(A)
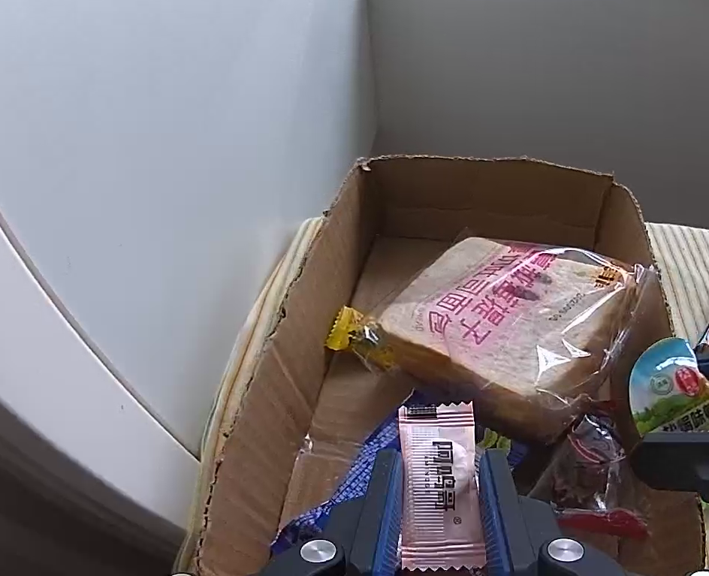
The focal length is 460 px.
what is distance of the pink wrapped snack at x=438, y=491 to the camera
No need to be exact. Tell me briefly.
That's 112 millimeters.

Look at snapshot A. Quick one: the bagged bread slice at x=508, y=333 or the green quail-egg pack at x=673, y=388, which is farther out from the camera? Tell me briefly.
The bagged bread slice, it's more distant.

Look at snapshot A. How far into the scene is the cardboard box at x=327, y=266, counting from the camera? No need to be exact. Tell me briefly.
Roughly 241 millimeters.

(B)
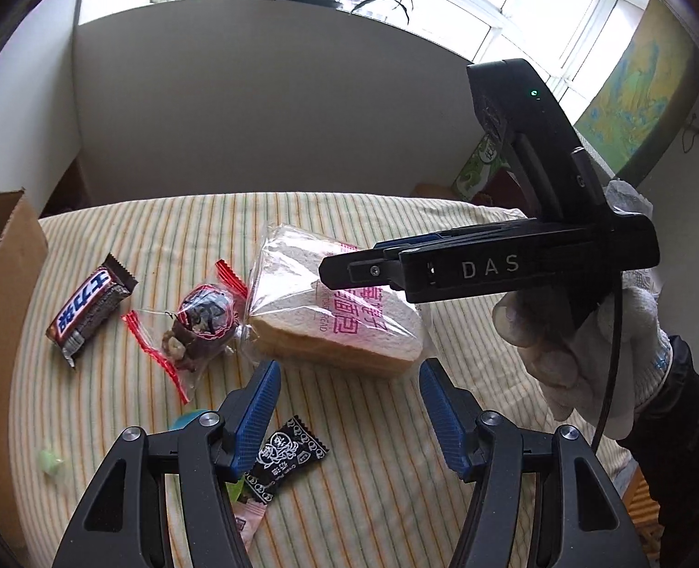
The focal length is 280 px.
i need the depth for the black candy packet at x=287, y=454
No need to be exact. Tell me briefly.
It's 125 millimeters away.

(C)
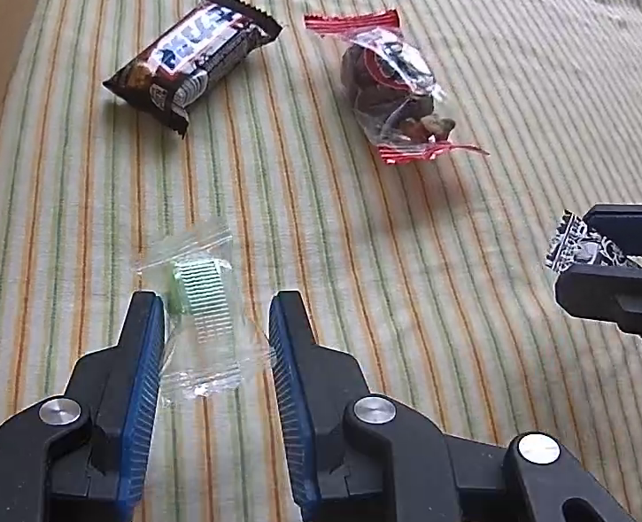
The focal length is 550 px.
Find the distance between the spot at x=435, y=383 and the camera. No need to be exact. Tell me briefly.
175 millimeters or so.

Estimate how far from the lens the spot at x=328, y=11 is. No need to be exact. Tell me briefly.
Close to 254 millimeters.

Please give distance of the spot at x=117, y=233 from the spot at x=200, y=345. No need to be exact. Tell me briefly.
Around 74 millimeters.

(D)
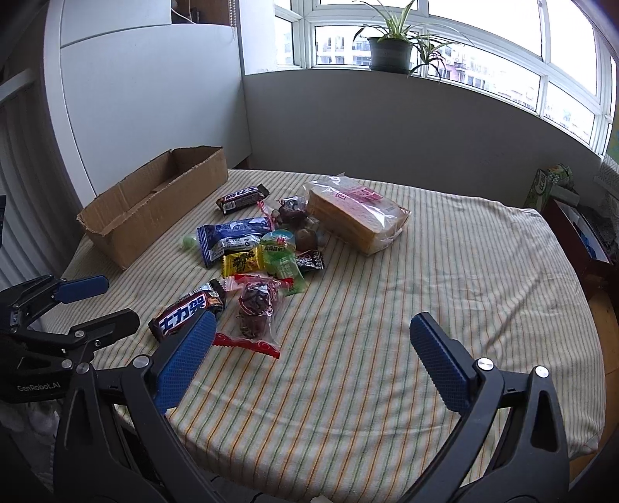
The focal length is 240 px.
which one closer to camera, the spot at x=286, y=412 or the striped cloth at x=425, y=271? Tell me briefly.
The nearer one is the spot at x=286, y=412.

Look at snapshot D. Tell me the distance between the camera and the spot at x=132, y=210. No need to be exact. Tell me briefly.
The spot at x=132, y=210 sits about 352 millimeters away.

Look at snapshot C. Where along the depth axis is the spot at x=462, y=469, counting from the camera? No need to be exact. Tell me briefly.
The camera is 79 millimeters from the spot at x=462, y=469.

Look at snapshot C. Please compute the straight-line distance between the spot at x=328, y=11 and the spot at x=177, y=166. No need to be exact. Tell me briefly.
I get 125 millimeters.

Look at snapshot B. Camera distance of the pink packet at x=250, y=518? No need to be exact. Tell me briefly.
It's roughly 100 millimeters from the lens.

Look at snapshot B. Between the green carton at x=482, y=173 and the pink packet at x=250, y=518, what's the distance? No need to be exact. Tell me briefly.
About 932 millimeters.

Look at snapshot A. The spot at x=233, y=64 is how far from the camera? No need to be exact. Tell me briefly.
Maybe 247 millimeters.

